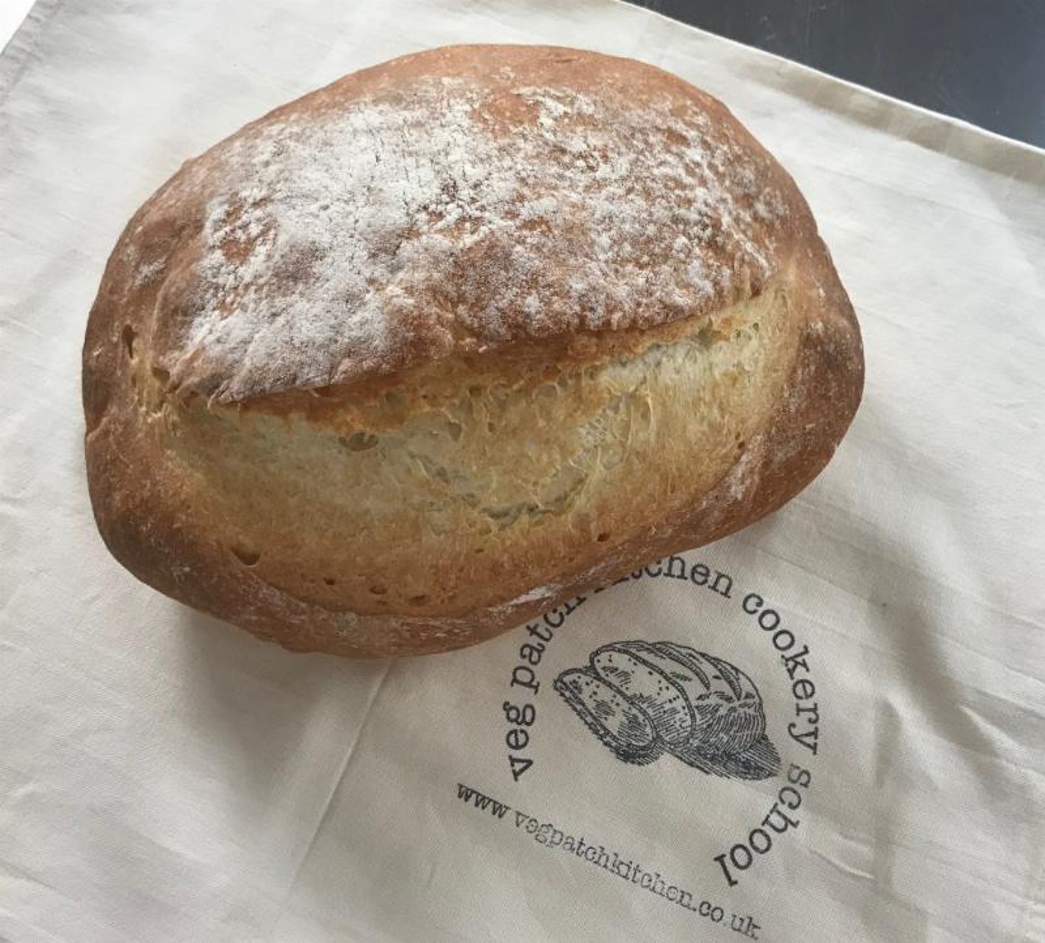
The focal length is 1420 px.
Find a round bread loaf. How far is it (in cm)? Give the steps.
Position in the image: (460, 349)
Opposite edges: (89, 448), (826, 255)
Span in pixels = √((826 − 89)² + (448 − 255)²) = 762 px
Real span ≈ 23.5 cm
Depth = focal length × real span ÷ span in pixels = 1420 × 23.5 ÷ 762 = 43.8 cm
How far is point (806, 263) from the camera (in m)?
0.476
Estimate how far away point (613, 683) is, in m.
0.487
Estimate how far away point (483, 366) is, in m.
0.424
